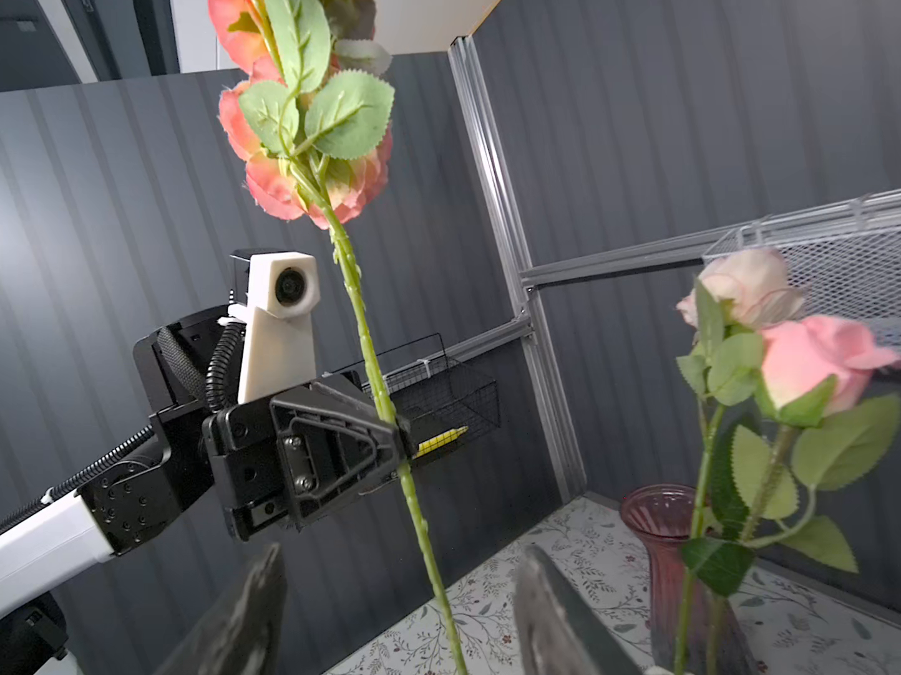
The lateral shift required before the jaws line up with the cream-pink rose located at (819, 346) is 22 cm right.
